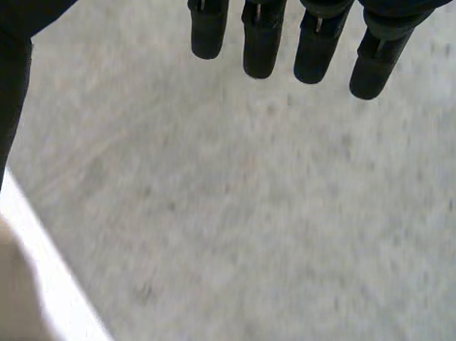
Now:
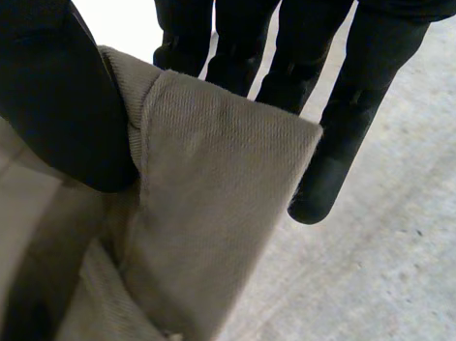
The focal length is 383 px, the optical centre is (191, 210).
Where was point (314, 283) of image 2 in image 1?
[164, 113]
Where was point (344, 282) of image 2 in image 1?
[201, 113]
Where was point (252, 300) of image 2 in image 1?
[81, 131]
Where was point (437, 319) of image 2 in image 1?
[300, 160]
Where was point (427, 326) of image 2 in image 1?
[287, 169]
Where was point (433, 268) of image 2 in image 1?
[306, 100]
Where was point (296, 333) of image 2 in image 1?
[131, 174]
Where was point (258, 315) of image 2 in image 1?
[85, 150]
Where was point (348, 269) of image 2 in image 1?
[209, 97]
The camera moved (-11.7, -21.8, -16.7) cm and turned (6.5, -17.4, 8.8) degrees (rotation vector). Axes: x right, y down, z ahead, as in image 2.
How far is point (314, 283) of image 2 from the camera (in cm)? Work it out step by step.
Same point in image 1: (164, 113)
Lens distortion: small
Without the rotation = (164, 113) rotated by (-6.5, 17.4, -8.8) degrees = (270, 153)
Parallax in y = 153 - 283 = -130 px
Pixels from centre = 153 - 210 = -57 px
Depth = (focal length * move down - pixels from centre * move ahead) / parallax = (383 * (-21.8) - (-57) * (-16.7)) / (-130) = (-8349.4 - 951.9) / (-130) = -9301.3 / (-130) = 71.5 cm
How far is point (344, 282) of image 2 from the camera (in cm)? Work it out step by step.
Same point in image 1: (201, 113)
Lens distortion: small
Without the rotation = (201, 113) rotated by (-6.5, 17.4, -8.8) degrees = (308, 145)
Parallax in y = 145 - 282 = -137 px
Pixels from centre = 145 - 210 = -65 px
Depth = (focal length * move down - pixels from centre * move ahead) / parallax = (383 * (-21.8) - (-65) * (-16.7)) / (-137) = (-8349.4 - 1085.5) / (-137) = -9434.9 / (-137) = 68.9 cm
